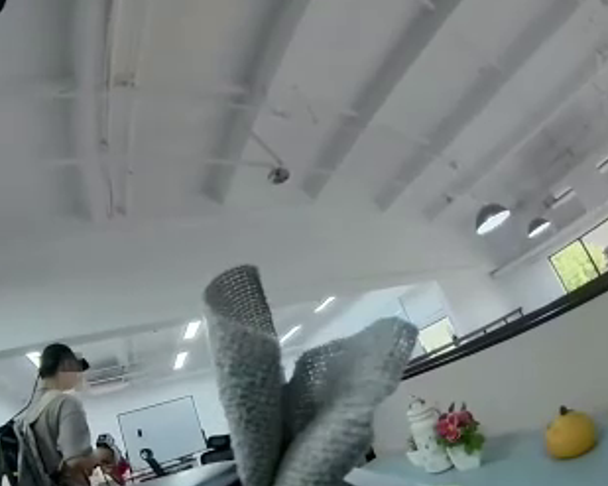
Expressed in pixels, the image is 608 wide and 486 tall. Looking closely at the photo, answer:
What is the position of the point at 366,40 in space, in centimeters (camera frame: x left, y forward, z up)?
(-61.1, 269.9, 196.6)

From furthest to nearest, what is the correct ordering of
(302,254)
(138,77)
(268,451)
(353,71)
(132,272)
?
(302,254), (353,71), (132,272), (138,77), (268,451)

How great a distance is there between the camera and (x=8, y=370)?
122.07 inches

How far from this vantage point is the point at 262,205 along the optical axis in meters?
3.800

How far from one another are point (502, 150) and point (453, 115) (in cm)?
125.3

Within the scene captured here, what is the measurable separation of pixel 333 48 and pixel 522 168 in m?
4.309

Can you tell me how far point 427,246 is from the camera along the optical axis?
16.451 feet

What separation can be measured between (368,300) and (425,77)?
3.821m

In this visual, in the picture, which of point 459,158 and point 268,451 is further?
point 459,158

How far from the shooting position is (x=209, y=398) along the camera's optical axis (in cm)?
522.9

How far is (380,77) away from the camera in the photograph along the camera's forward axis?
3.134m

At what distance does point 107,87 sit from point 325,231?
9.717 ft

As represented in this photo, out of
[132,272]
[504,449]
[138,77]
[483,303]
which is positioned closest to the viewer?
[504,449]

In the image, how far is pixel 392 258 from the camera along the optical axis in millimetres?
4387

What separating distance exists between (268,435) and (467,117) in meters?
4.621

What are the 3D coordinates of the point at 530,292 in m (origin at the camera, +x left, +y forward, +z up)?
(-4.522, 5.141, -0.769)

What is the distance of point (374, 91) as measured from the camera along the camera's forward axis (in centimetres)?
324.5

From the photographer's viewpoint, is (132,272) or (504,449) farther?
(132,272)

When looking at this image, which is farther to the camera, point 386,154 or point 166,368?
point 166,368

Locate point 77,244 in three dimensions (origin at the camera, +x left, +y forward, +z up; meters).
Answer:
(2.144, 2.415, 0.074)

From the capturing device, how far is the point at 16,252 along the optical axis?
2077mm

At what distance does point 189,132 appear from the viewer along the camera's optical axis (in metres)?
2.696

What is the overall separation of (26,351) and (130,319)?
3.167ft
